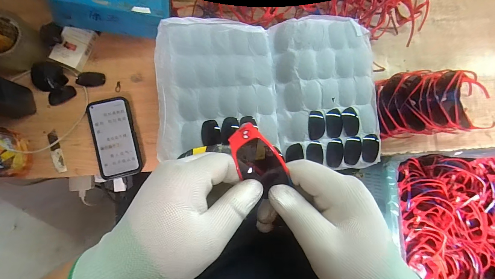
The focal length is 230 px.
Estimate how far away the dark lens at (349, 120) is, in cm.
44.7
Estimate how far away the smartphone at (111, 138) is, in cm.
48.3
